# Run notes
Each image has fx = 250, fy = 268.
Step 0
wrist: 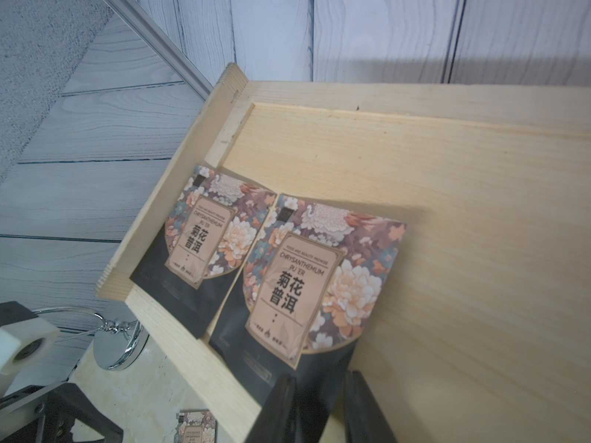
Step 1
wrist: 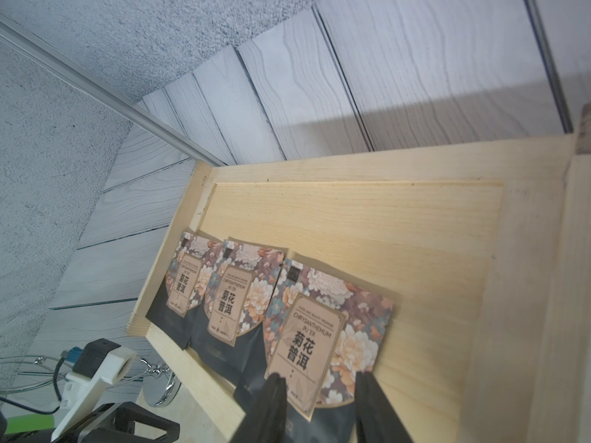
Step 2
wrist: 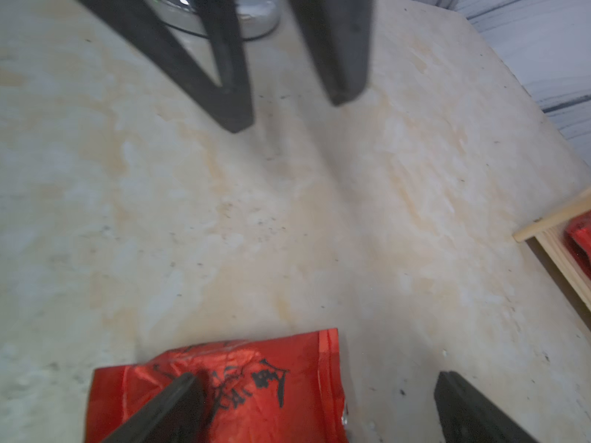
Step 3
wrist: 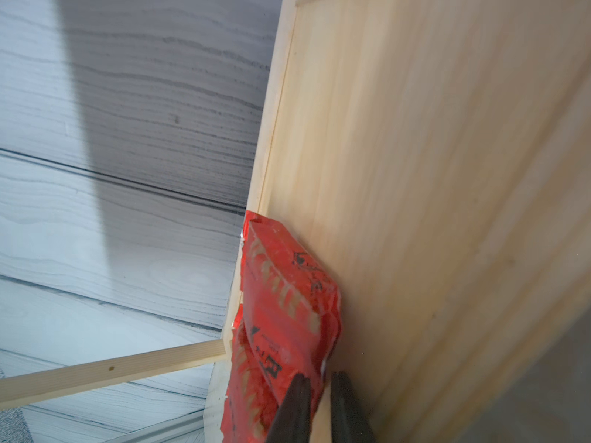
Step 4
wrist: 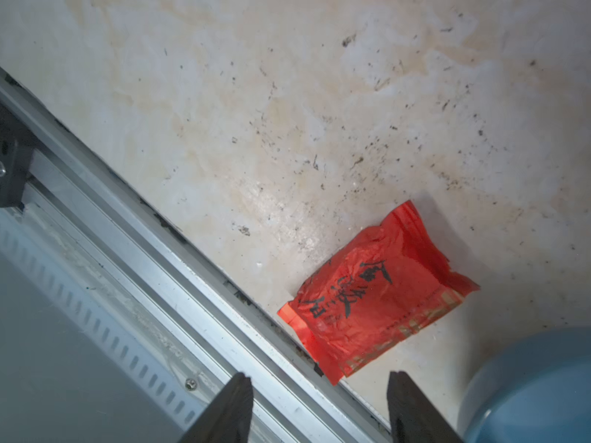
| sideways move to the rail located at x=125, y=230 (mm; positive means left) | 151 |
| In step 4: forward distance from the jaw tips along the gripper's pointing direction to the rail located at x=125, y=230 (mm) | 107 |
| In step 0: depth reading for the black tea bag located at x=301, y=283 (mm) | 111 |
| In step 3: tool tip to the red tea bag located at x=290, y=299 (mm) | 31 |
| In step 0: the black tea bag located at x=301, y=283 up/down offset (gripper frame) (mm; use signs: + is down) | -20 |
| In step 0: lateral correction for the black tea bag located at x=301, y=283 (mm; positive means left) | 10 |
